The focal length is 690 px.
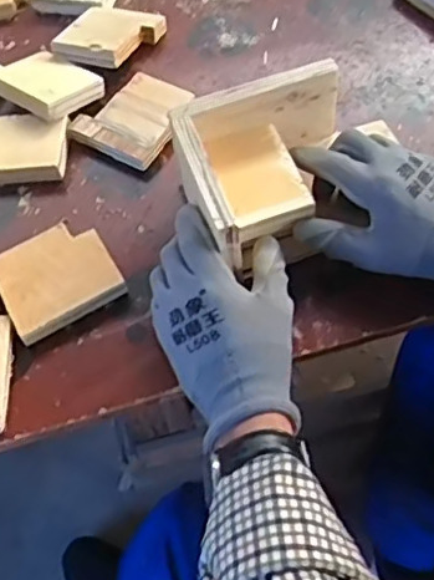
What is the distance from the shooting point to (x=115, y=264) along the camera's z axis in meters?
0.56

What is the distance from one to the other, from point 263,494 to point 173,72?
0.46 m

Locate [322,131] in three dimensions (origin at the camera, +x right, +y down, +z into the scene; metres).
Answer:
(0.093, -0.139, 0.600)

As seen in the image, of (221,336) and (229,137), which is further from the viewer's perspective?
(229,137)

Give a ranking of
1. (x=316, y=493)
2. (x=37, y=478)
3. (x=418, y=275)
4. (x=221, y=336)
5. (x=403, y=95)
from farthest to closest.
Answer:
(x=37, y=478), (x=403, y=95), (x=418, y=275), (x=221, y=336), (x=316, y=493)

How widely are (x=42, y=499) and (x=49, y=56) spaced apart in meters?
0.74

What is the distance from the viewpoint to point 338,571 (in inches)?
14.40

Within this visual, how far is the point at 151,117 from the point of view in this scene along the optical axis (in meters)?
0.63

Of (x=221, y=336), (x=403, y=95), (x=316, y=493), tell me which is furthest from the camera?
(x=403, y=95)

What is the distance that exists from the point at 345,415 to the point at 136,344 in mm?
640

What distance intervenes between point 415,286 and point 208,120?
20.8cm

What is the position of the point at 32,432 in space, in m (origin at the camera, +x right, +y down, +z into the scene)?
(-0.133, 0.102, 0.513)

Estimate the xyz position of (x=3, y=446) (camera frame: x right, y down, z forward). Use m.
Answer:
(-0.156, 0.113, 0.516)

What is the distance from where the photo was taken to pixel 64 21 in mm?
747

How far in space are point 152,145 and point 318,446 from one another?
665 mm

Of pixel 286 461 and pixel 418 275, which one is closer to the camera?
pixel 286 461

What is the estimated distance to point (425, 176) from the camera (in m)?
0.52

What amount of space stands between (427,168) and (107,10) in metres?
0.38

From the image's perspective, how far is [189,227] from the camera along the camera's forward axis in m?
0.51

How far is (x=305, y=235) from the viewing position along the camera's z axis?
0.54m

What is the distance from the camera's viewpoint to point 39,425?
51.5 centimetres

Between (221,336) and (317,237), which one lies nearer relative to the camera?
(221,336)

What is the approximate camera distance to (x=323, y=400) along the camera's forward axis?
1099 millimetres
